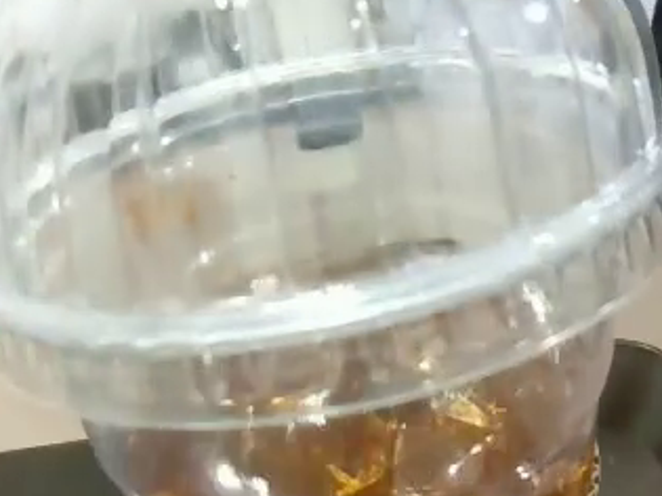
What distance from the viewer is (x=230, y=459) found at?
78 mm

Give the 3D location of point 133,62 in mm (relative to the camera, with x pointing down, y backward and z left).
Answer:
(-20, -77, 21)

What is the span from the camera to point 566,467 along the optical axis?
0.276 ft

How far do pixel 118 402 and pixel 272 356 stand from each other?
0.02 metres

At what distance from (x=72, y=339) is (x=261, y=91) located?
0.03 meters

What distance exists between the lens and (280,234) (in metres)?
0.07

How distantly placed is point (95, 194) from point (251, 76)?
20 mm

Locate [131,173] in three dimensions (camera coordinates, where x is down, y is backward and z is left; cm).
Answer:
(-0.8, -7.6, 2.1)

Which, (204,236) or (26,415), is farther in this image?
(26,415)

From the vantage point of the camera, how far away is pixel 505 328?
0.07m

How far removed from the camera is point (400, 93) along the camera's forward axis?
0.07m

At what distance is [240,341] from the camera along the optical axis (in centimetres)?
6.9

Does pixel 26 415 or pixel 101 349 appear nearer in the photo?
pixel 101 349

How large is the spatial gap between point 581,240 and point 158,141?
44 mm

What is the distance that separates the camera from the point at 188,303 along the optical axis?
0.07 metres

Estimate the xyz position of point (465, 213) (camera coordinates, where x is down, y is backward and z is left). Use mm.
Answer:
(-3, -75, -13)

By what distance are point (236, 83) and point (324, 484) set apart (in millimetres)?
42

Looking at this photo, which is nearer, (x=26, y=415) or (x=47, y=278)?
(x=47, y=278)

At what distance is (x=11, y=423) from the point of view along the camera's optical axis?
0.33 m

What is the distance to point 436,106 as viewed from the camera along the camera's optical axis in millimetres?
75
